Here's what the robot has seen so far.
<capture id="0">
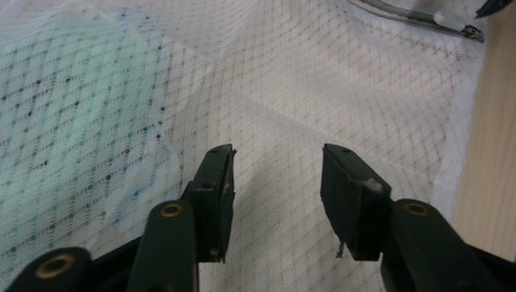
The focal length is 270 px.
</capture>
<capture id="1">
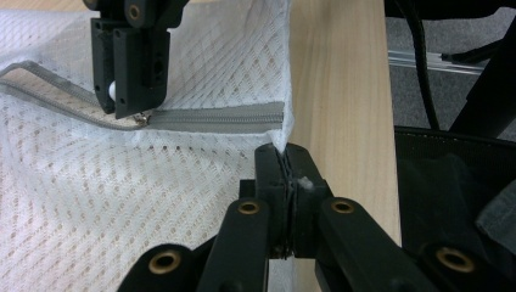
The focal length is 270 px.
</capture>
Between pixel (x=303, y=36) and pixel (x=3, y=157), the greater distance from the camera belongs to pixel (x=303, y=36).
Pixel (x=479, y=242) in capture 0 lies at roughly 12.5 cm from the camera.
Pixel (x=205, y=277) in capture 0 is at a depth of 12.0 cm.
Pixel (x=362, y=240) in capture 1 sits 5.6 cm from the camera.
